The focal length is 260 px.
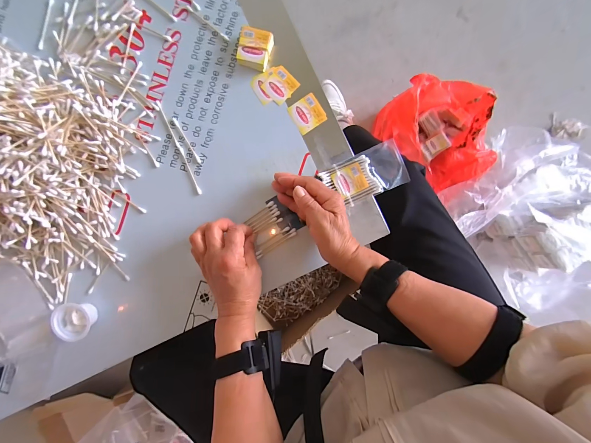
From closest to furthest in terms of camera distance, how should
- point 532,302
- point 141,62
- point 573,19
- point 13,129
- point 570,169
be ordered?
point 13,129 < point 141,62 < point 570,169 < point 532,302 < point 573,19

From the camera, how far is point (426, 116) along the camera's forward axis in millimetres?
735

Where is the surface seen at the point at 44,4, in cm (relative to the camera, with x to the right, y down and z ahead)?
(-35.7, -31.0, 37.3)

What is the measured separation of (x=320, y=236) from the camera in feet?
1.043

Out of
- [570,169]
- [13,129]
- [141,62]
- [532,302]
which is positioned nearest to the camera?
[13,129]

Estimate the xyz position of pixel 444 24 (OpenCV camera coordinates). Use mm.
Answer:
(455, -603, 801)

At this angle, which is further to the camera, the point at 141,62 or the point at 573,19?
the point at 573,19

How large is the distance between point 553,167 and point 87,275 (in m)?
1.041

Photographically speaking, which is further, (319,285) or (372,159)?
(319,285)

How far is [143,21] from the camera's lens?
1.227ft

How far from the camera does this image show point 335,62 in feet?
2.666

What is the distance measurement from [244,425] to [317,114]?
39.4 cm

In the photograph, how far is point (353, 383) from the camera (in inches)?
12.64

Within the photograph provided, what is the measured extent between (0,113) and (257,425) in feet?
1.521

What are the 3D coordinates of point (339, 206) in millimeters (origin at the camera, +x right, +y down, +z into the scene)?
(53, -18, 321)

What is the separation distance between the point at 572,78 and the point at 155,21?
45.55 inches

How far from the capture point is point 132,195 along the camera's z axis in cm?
39.1

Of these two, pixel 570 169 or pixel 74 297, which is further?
pixel 570 169

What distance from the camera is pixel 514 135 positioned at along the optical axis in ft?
2.525

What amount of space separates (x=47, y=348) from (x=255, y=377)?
0.339 metres

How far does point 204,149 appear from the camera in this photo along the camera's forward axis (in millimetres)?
387

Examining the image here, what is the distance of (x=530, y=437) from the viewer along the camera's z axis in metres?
0.160

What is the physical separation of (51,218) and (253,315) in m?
0.311
